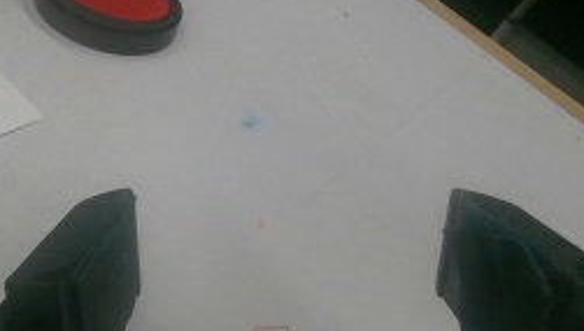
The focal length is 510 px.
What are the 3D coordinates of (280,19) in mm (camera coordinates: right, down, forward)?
(-8, -88, 318)

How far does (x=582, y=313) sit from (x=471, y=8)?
1.734 meters

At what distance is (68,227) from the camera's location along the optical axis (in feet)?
0.266

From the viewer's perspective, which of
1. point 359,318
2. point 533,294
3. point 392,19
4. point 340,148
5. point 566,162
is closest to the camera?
point 533,294

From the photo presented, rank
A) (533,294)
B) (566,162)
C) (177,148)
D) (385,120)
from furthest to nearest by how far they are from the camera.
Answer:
(566,162)
(385,120)
(177,148)
(533,294)

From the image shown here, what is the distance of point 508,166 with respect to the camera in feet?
1.023

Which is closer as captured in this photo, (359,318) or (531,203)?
(359,318)

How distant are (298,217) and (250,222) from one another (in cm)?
2.3

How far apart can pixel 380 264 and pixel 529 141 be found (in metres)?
0.191

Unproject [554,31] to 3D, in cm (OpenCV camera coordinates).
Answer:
(74.4, -37.6, 154.0)

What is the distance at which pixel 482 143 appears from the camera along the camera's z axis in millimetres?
319

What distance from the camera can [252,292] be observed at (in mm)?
171

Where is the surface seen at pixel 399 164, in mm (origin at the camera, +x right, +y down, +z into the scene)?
(54, 0, 265)

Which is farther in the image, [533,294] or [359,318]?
[359,318]

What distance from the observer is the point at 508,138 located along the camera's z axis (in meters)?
0.338

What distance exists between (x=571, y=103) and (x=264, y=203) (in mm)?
389

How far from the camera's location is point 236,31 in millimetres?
287

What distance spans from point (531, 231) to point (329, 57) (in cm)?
23.9

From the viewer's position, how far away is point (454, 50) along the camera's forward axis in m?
0.403

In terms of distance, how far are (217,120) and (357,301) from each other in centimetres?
10.0

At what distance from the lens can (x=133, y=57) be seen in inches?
9.15

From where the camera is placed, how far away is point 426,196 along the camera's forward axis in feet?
0.839

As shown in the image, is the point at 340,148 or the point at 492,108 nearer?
the point at 340,148
